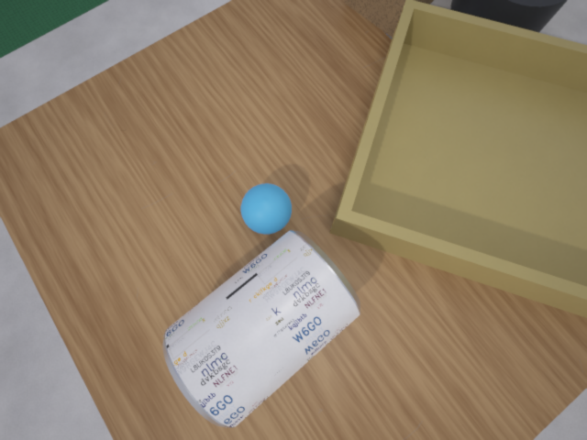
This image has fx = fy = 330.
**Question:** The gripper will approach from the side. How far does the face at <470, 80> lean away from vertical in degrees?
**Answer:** 90

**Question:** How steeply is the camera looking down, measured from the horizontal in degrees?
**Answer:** 74

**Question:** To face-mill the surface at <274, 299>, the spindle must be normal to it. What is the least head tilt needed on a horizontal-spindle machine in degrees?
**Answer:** 83

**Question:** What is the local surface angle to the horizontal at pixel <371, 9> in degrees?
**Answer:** 90

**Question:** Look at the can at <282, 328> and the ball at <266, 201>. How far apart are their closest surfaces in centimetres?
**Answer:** 1.1

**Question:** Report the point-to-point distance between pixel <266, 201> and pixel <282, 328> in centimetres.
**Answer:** 9.4

